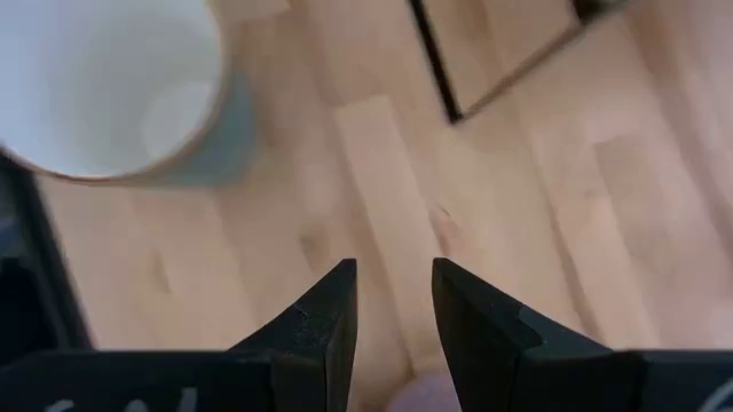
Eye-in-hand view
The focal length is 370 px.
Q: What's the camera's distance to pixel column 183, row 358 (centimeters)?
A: 3.3 cm
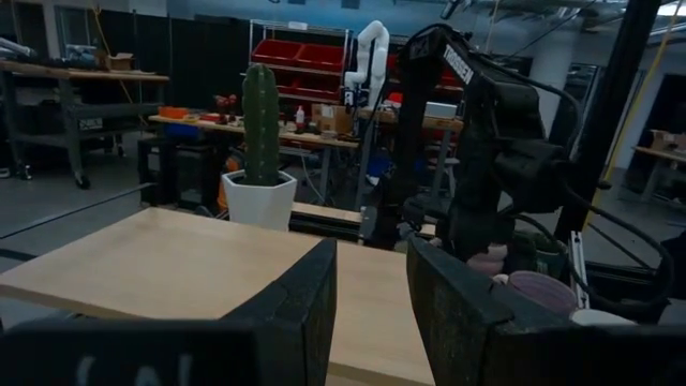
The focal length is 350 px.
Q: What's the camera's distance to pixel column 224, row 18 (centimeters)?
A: 379.0 cm
